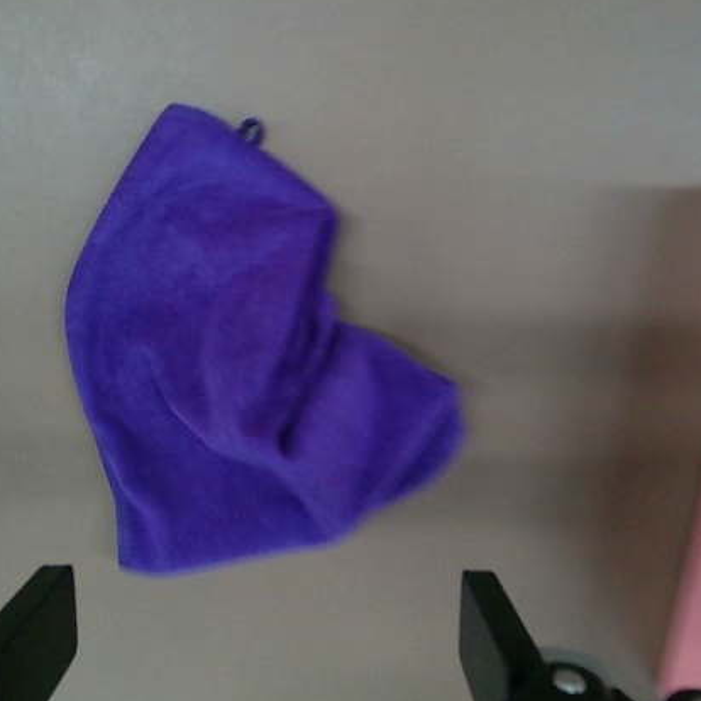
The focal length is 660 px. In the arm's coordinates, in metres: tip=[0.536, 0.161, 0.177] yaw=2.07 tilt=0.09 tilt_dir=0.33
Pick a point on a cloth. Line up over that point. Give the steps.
Cloth: pixel (254, 419)
Where the gripper would land: (293, 422)
Gap right in the picture ≈ -0.015 m
Gap up in the picture ≈ 0.005 m
Picture right, in the arm's axes = (cos(yaw), sin(yaw)) = (cos(2.07), sin(2.07)) = (-0.479, 0.878)
Picture up, in the arm's axes = (-sin(yaw), cos(yaw)) = (-0.878, -0.479)
Move = gap right × picture right + gap up × picture up = -0.015 × (-0.479, 0.878) + 0.005 × (-0.878, -0.479) = (0.003, -0.016) m
New position = tip + move = (0.536, 0.161) + (0.003, -0.016) = (0.539, 0.145) m
Length of the move = √(0.003² + (-0.016)²) = 0.016 m
Already lined up (within 0.02 m)? 0.016 < 0.02, so yes
